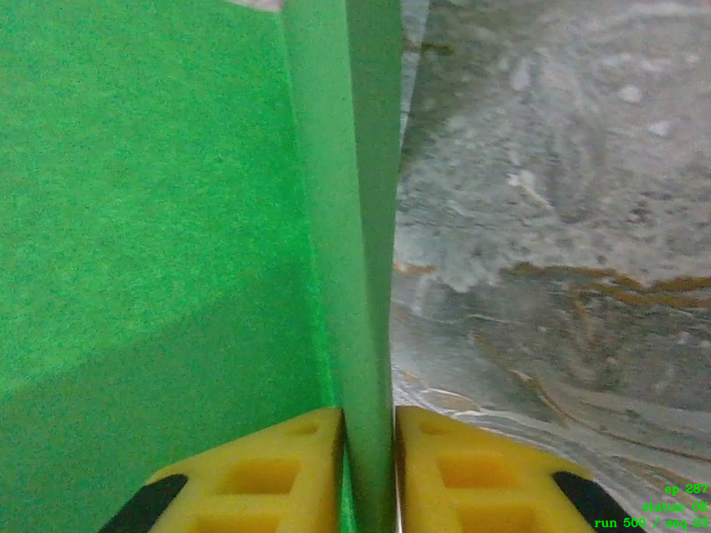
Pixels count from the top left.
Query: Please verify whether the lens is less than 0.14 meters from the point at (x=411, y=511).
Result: yes
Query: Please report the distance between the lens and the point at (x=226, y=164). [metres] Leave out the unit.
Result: 0.103
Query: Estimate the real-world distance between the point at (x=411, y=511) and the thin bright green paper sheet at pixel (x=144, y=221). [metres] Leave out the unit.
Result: 0.081
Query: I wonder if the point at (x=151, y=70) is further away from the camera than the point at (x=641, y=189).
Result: yes
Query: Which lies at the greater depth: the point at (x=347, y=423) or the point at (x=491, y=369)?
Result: point at (x=491, y=369)
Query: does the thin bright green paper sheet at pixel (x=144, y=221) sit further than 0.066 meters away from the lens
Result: yes
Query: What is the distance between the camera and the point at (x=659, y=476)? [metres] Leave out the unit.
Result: 0.081
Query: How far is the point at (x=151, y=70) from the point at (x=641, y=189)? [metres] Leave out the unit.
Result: 0.102
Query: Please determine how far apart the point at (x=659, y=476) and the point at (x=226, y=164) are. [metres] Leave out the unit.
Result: 0.111
